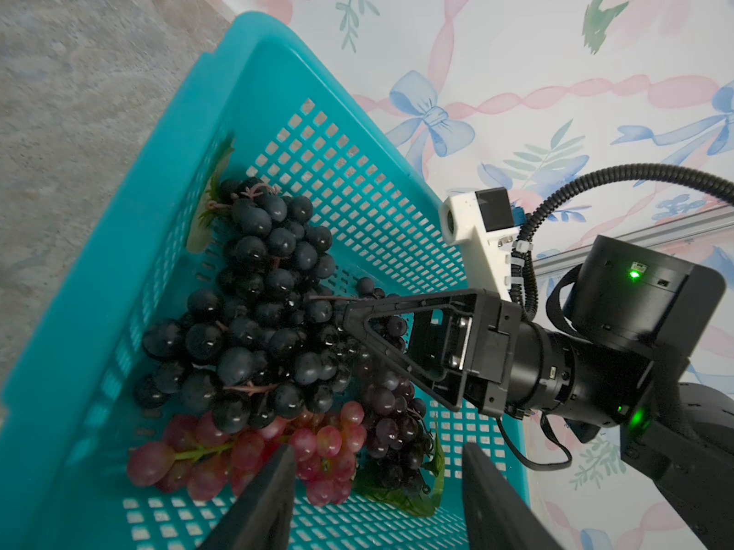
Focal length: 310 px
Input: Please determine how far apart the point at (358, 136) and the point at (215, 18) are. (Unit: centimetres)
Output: around 18.6 centimeters
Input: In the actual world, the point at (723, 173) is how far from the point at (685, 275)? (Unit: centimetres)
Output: around 53.3 centimeters
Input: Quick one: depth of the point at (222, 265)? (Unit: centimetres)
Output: around 21.8 centimeters
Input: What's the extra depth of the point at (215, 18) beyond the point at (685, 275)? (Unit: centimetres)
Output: around 11.6 centimeters
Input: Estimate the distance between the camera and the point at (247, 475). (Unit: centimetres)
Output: around 16.9 centimeters
